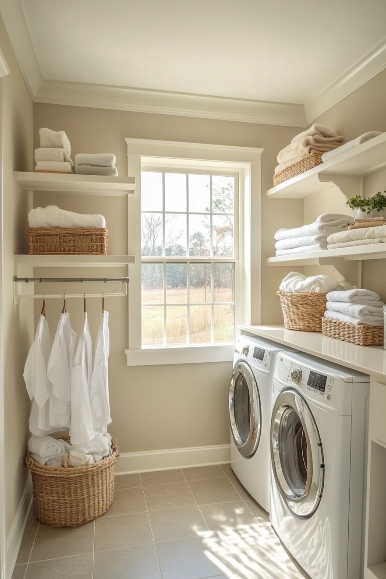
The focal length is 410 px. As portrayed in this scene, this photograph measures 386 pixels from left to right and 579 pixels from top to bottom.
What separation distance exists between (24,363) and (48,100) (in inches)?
65.7

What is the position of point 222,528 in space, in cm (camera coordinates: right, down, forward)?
(16, 129, 220)

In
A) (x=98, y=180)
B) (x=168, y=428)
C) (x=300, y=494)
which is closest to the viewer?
(x=300, y=494)

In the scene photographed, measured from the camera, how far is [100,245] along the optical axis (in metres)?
2.33

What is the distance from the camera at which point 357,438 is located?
1.57 metres

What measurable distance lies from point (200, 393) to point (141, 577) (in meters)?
1.27

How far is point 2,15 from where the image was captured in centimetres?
177

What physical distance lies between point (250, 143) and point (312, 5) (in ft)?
3.80

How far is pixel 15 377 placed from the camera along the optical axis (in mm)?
2142

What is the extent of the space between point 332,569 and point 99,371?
143 centimetres

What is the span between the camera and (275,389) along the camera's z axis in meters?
2.12

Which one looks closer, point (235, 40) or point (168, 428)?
point (235, 40)

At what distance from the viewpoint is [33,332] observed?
8.84ft

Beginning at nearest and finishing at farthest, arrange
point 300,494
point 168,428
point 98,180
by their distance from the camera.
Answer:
1. point 300,494
2. point 98,180
3. point 168,428

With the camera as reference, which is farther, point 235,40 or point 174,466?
point 174,466

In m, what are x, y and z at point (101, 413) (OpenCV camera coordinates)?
(-0.51, 0.69, 2.29)

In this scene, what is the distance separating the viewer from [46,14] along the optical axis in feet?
6.30

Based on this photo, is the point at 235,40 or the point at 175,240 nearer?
the point at 235,40

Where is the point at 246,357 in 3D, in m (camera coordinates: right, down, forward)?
(0.33, 0.42, 2.53)

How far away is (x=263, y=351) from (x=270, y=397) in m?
0.25

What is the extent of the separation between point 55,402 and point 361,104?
8.06 ft

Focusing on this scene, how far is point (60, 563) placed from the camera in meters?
1.94

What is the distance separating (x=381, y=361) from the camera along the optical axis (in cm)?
166
